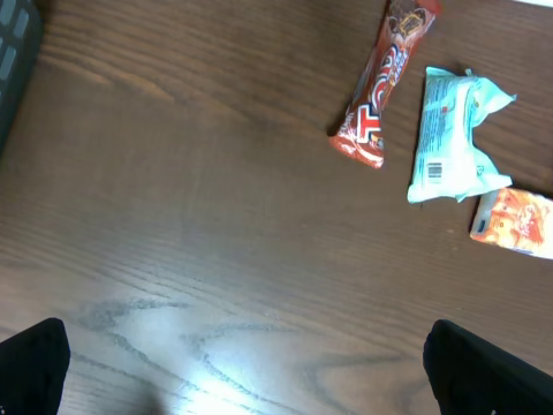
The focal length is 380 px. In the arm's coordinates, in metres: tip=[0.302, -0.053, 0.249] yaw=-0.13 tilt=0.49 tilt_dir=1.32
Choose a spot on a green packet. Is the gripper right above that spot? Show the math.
Green packet: at (454, 173)
Going straight down, the gripper lands at: (227, 251)
Gap right in the image: about 0.197 m
Gap up in the image: about 0.072 m
Image right, in the arm's axes = (cos(yaw), sin(yaw)) = (cos(-0.13), sin(-0.13)) = (0.992, -0.130)
Image up, in the arm's axes = (-sin(yaw), cos(yaw)) = (0.130, 0.992)
Move = gap right * image right + gap up * image up = 0.197 * (0.992, -0.130) + 0.072 * (0.130, 0.992) = (0.205, 0.046) m
New position = tip + move = (0.302, -0.053) + (0.205, 0.046) = (0.507, -0.007) m
Distance to move = sqrt(0.205^2 + 0.046^2) = 0.210 m
Lined up (within 0.02 m)? 0.210 >= 0.02, so no
